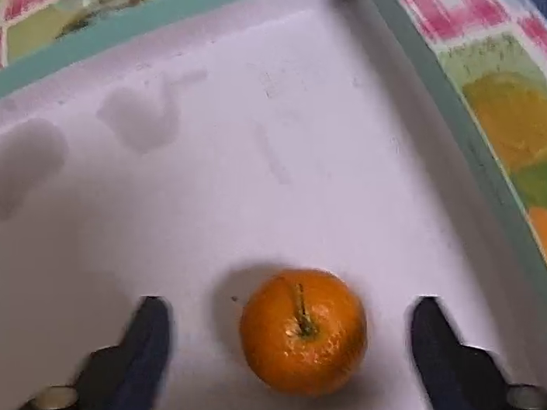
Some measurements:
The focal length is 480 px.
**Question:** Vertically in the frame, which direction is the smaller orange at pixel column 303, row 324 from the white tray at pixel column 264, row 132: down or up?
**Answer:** down

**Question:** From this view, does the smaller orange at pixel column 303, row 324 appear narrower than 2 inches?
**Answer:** Yes

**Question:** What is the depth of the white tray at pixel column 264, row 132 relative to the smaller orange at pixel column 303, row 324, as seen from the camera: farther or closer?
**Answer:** farther

